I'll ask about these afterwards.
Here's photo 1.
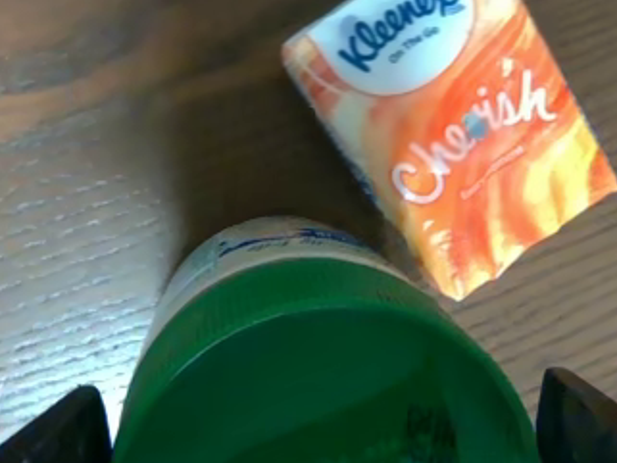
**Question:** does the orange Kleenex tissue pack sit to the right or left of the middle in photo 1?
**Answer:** right

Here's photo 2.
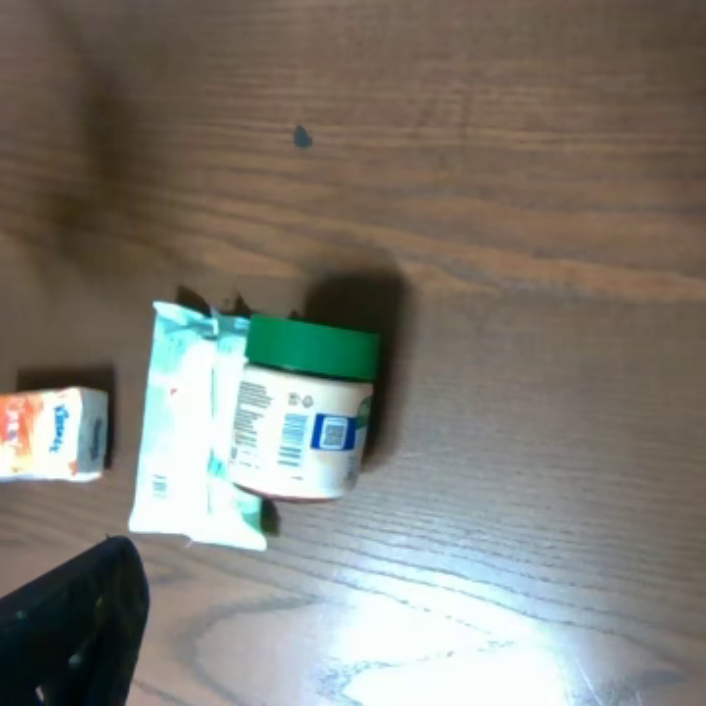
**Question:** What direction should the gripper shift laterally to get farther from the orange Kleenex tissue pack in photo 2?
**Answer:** right

